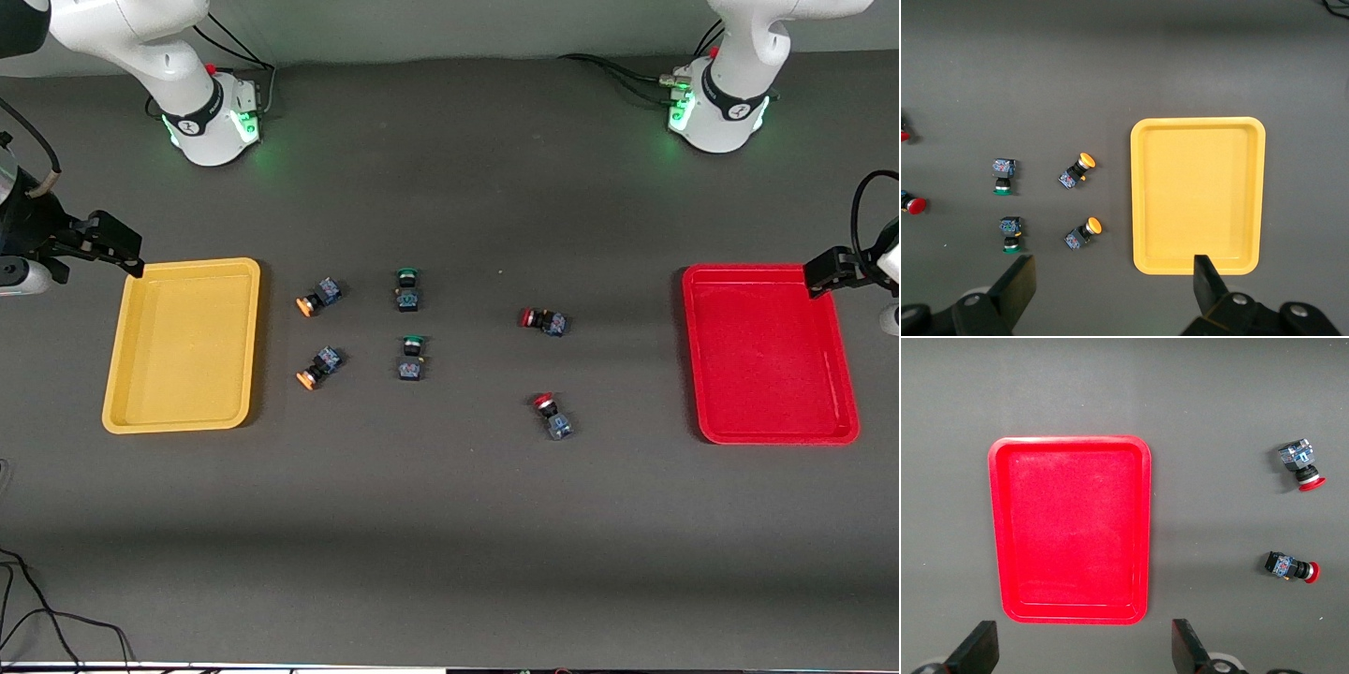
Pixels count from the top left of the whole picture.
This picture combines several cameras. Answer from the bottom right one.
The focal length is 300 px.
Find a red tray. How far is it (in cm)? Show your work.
Position in the image: (1072, 529)
Opposite edges: (1069, 436), (1069, 623)
Apparent span = 623 - 436 = 187 px
Real span ≈ 33.4 cm
Distance = focal length * real span / apparent span = 300 * 33.4 / 187 = 53.6 cm
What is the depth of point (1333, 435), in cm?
47.8
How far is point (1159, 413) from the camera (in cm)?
48.4
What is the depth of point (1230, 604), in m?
0.55
